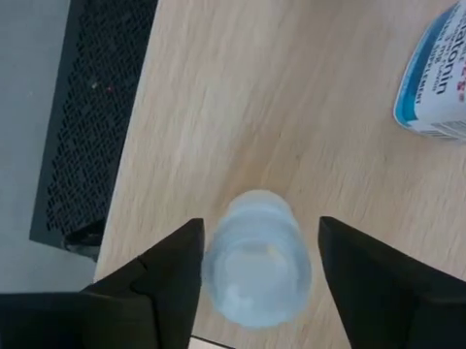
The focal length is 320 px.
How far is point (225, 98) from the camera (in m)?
0.14
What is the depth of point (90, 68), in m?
0.78
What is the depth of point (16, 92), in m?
0.93
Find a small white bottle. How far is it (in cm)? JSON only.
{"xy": [255, 272], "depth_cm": 8.8}
